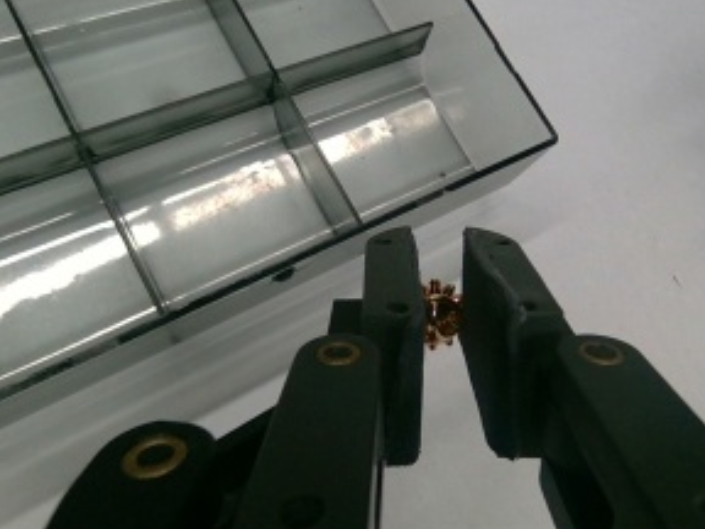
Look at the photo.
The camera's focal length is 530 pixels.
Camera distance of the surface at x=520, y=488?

16.7 centimetres

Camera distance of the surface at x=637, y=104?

22.2 centimetres

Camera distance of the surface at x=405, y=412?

8.2 centimetres

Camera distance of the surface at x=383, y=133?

19.3 centimetres

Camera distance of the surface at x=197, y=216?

17.2 centimetres

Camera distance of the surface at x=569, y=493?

7.0 centimetres

